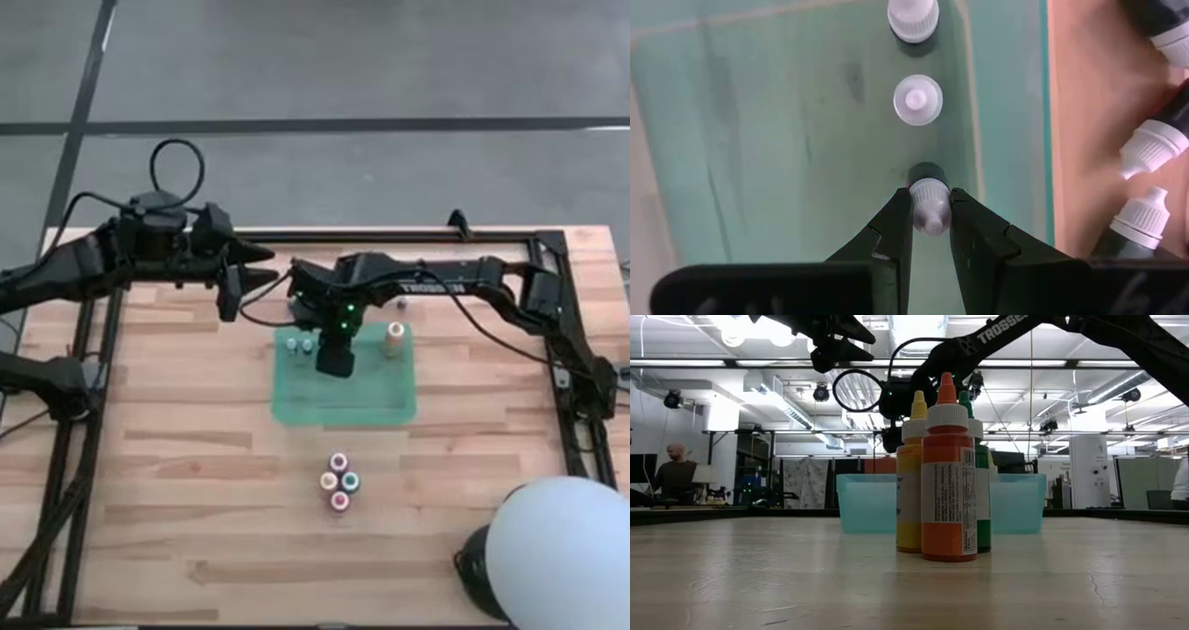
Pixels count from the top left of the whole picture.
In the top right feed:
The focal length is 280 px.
From the look of it, the tray at (787,131) is 141 mm from the camera.
From the look of it, point (729,65) is 138 mm from the camera.
From the look of it, point (719,127) is 143 mm from the camera.
